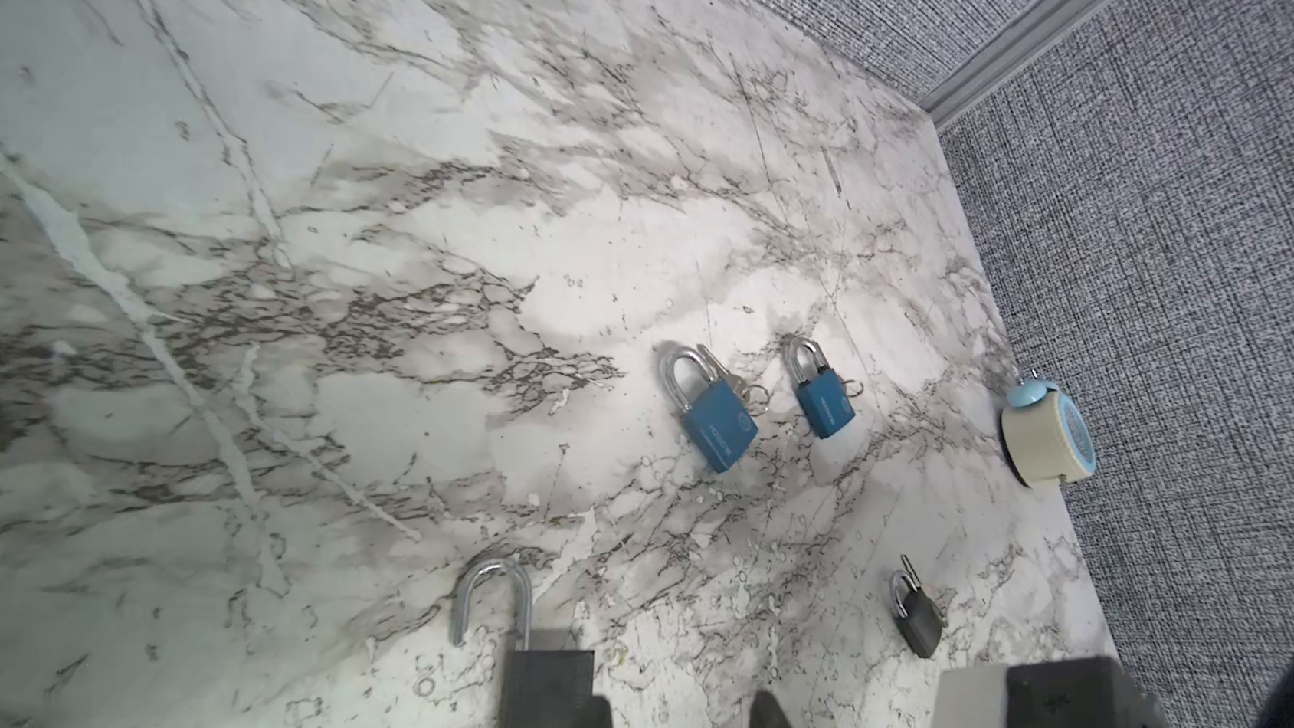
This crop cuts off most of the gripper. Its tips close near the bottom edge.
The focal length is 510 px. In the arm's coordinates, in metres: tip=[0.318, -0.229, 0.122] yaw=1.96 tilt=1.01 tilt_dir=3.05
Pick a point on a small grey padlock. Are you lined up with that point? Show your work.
Small grey padlock: pixel (545, 677)
Going straight down, the gripper lands at: (477, 691)
Error right in the picture ~ 0.020 m
Error up in the picture ~ 0.005 m
Picture right, in the arm's axes = (cos(yaw), sin(yaw)) = (cos(1.96), sin(1.96)) = (-0.379, 0.925)
Picture up, in the arm's axes = (-sin(yaw), cos(yaw)) = (-0.925, -0.379)
Move = error right * picture right + error up * picture up = 0.020 * (-0.379, 0.925) + 0.005 * (-0.925, -0.379) = (-0.012, 0.017) m
Target = tip + move = (0.318, -0.229) + (-0.012, 0.017) = (0.306, -0.212) m
Distance to move = sqrt((-0.012)**2 + 0.017**2) = 0.021 m
Lined up (within 0.02 m)? 0.021 >= 0.02, so no
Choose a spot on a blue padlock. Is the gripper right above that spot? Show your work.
Blue padlock: pixel (719, 424)
Going straight down, the gripper lands at: (477, 691)
Error right in the picture ~ 0.103 m
Error up in the picture ~ 0.112 m
Picture right, in the arm's axes = (cos(yaw), sin(yaw)) = (cos(1.96), sin(1.96)) = (-0.379, 0.925)
Picture up, in the arm's axes = (-sin(yaw), cos(yaw)) = (-0.925, -0.379)
Move = error right * picture right + error up * picture up = 0.103 * (-0.379, 0.925) + 0.112 * (-0.925, -0.379) = (-0.143, 0.053) m
Target = tip + move = (0.318, -0.229) + (-0.143, 0.053) = (0.175, -0.176) m
Distance to move = sqrt((-0.143)**2 + 0.053**2) = 0.153 m
Lined up (within 0.02 m)? 0.153 >= 0.02, so no
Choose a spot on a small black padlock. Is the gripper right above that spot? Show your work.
Small black padlock: pixel (913, 610)
Going straight down, the gripper lands at: (477, 691)
Error right in the picture ~ 0.266 m
Error up in the picture ~ 0.032 m
Picture right, in the arm's axes = (cos(yaw), sin(yaw)) = (cos(1.96), sin(1.96)) = (-0.379, 0.925)
Picture up, in the arm's axes = (-sin(yaw), cos(yaw)) = (-0.925, -0.379)
Move = error right * picture right + error up * picture up = 0.266 * (-0.379, 0.925) + 0.032 * (-0.925, -0.379) = (-0.130, 0.234) m
Target = tip + move = (0.318, -0.229) + (-0.130, 0.234) = (0.188, 0.005) m
Distance to move = sqrt((-0.130)**2 + 0.234**2) = 0.268 m
Lined up (within 0.02 m)? 0.268 >= 0.02, so no
